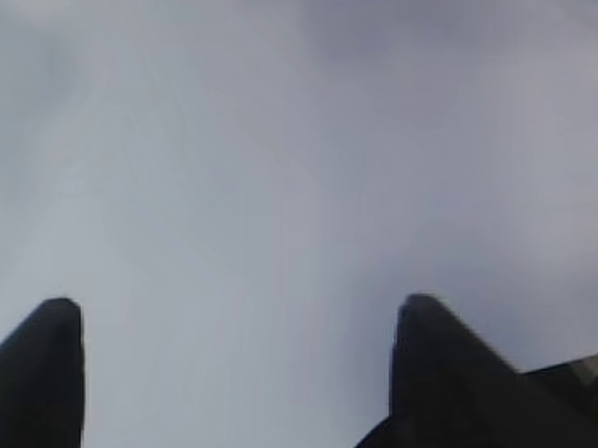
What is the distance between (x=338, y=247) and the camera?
291 millimetres

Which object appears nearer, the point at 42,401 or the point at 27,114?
the point at 42,401

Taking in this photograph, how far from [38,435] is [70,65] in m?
0.184

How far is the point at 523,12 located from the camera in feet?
0.975

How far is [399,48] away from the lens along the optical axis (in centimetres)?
28.7

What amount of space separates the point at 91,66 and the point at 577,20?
0.177 m

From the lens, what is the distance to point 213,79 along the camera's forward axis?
271 millimetres

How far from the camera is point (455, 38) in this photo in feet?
0.956

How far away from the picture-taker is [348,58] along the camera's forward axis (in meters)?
0.282

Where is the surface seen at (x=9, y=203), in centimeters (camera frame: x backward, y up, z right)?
(-25.9, 0.6, -9.5)

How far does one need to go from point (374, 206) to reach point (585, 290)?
0.089 m

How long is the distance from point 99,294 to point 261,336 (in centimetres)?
5.8

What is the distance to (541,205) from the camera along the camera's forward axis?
30.9 cm

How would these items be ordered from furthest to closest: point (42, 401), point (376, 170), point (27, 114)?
point (376, 170), point (27, 114), point (42, 401)

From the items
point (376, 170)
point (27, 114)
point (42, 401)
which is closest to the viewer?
point (42, 401)

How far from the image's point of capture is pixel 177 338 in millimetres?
281

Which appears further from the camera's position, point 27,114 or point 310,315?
point 310,315

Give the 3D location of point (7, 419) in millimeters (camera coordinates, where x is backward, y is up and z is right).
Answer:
(-85, -20, -31)

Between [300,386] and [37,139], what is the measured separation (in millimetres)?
126

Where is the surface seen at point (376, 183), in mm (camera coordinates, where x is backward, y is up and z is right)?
(-291, 14, 27)

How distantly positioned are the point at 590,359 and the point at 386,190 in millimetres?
105

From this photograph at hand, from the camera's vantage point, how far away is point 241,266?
0.283 meters
